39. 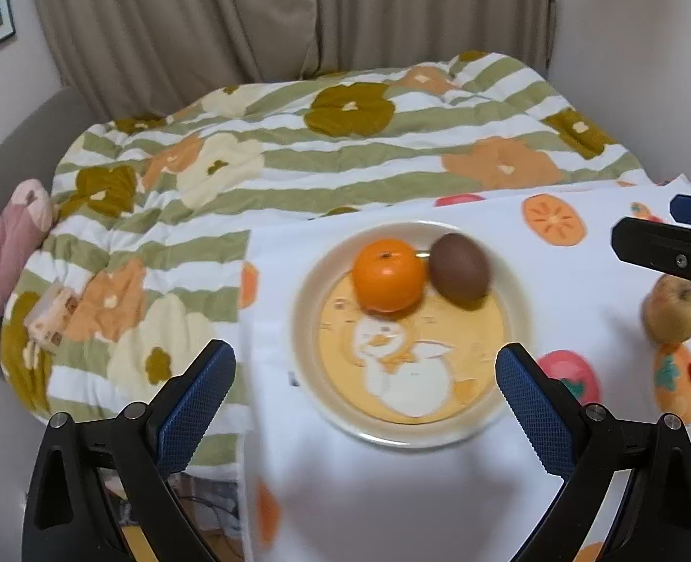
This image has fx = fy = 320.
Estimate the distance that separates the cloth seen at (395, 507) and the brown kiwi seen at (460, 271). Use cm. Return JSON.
{"estimate_cm": 19.2}
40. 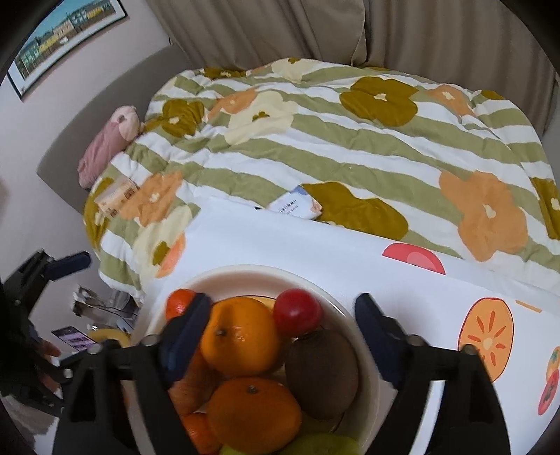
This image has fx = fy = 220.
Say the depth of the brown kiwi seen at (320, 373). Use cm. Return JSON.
{"estimate_cm": 11.1}
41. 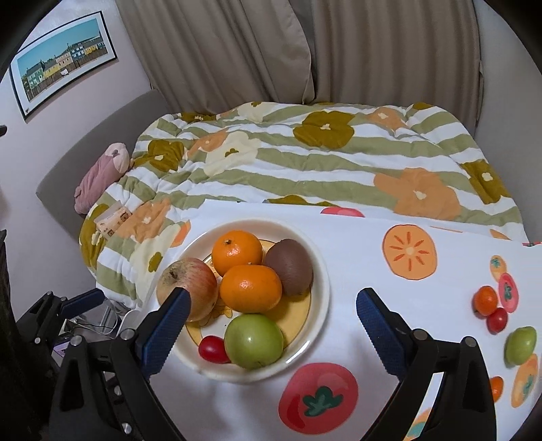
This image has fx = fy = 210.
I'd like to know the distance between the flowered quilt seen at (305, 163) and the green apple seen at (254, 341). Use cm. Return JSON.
{"estimate_cm": 63.1}
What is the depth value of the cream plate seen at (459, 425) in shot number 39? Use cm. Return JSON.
{"estimate_cm": 19.0}
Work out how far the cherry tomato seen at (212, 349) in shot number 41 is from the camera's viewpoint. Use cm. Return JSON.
{"estimate_cm": 17.7}
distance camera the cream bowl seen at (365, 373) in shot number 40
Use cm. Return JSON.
{"estimate_cm": 11.1}
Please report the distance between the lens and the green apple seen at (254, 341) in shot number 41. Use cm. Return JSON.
{"estimate_cm": 15.7}
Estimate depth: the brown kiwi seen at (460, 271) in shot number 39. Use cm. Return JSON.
{"estimate_cm": 24.6}
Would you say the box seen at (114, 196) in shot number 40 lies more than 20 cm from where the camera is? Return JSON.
{"estimate": true}
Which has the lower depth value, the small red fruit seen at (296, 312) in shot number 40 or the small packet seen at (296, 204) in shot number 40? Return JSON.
{"estimate": "small red fruit"}
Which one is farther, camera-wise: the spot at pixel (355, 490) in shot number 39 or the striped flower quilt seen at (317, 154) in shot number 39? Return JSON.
{"estimate": "striped flower quilt seen at (317, 154) in shot number 39"}
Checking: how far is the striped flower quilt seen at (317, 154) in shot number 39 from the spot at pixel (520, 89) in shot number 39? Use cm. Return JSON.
{"estimate_cm": 71.8}
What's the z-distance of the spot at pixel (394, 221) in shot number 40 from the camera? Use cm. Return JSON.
{"estimate_cm": 37.0}
